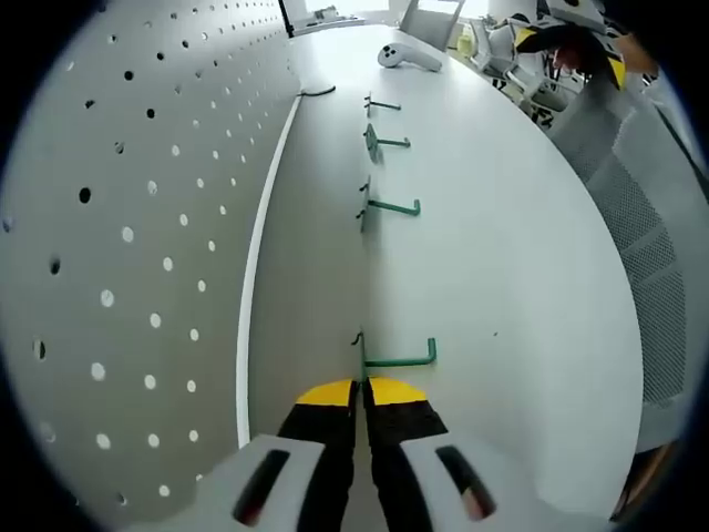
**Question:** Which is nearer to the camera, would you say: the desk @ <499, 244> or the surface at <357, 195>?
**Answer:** the desk @ <499, 244>

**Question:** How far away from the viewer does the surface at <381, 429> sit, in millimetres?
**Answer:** 62 millimetres

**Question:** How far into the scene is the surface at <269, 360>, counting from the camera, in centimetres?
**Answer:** 13.3 centimetres

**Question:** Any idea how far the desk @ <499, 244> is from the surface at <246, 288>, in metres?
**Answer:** 0.183 metres

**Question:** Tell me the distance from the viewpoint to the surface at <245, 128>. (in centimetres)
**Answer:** 14.5 centimetres

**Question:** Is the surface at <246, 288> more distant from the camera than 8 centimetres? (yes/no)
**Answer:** yes

